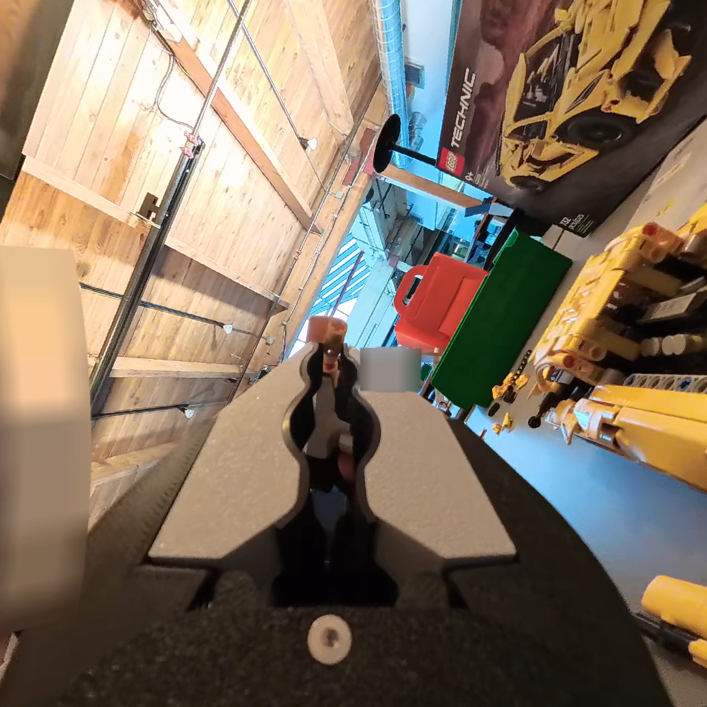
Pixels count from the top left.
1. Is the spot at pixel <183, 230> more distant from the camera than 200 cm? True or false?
true
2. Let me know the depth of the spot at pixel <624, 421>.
13.7 cm from the camera.
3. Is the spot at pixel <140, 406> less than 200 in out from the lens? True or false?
true
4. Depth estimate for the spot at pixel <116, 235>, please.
Roughly 290.0 cm from the viewpoint.
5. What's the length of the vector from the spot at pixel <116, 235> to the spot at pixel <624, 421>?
Estimated: 352.8 cm.
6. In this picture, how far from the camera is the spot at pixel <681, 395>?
I'd estimate 11.7 cm.
